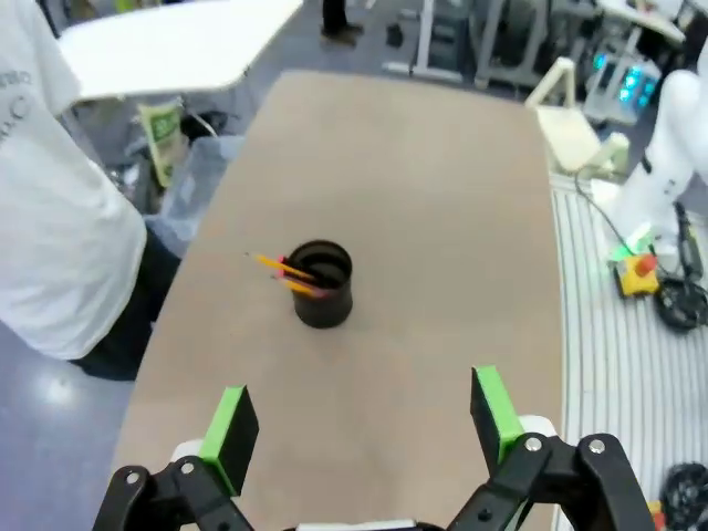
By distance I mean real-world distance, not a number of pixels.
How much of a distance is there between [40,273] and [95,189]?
0.19 meters

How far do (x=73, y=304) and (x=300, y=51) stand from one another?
265.4cm

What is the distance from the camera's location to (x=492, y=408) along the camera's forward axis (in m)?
0.11

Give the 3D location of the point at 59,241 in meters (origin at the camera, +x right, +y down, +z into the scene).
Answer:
(-0.476, -0.050, 0.511)

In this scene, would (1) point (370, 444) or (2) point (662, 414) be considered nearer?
(1) point (370, 444)

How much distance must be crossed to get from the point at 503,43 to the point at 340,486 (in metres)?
2.62

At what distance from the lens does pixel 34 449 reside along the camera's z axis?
1227 millimetres

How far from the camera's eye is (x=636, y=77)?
2.20m

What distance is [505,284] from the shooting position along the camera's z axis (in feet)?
1.92

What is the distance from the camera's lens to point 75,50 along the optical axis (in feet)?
3.54

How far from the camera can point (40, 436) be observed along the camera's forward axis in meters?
1.26

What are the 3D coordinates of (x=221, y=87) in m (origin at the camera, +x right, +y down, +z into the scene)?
(-0.327, -0.443, 0.851)

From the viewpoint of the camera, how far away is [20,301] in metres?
0.49

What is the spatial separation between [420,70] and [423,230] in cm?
227.2

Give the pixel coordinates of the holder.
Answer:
[322, 283]

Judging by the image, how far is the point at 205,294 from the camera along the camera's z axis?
574 mm

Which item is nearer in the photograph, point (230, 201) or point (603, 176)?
point (230, 201)

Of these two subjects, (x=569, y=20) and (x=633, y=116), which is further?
(x=633, y=116)
